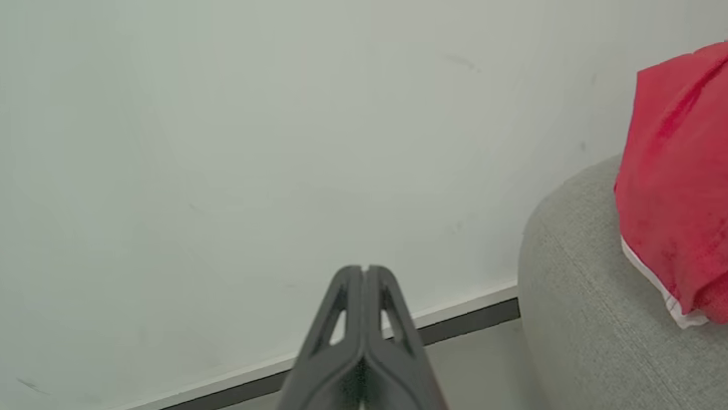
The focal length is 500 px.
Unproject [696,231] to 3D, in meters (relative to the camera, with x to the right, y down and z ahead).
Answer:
(0.167, 0.013, 0.242)

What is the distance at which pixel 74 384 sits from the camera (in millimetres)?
865

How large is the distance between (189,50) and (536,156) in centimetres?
48.6

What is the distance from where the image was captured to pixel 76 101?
0.67 meters

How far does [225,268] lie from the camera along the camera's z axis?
2.521 ft

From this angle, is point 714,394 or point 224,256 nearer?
point 714,394

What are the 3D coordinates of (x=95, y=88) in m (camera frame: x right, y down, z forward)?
(-0.357, -0.153, 0.664)

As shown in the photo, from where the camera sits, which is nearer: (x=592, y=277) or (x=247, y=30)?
(x=592, y=277)

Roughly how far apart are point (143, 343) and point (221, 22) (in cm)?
54.1

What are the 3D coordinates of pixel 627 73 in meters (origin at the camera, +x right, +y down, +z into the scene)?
(0.342, -0.171, 0.648)

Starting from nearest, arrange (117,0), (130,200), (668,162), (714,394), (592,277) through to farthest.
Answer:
1. (714,394)
2. (668,162)
3. (592,277)
4. (117,0)
5. (130,200)

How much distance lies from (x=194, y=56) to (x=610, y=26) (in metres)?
0.53

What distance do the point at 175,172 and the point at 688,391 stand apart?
65.5 cm

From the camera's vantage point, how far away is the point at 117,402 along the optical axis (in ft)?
2.89

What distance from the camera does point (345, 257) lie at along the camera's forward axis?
759 millimetres

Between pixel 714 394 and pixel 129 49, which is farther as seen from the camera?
pixel 129 49

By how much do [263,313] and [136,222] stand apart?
0.788 feet

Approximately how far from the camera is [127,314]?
0.80 metres

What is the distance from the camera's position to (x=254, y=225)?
0.74 meters

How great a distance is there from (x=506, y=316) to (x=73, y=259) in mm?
695

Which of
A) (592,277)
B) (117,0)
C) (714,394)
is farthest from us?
(117,0)

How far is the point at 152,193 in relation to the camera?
2.367ft

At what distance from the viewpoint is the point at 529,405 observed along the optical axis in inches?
25.35
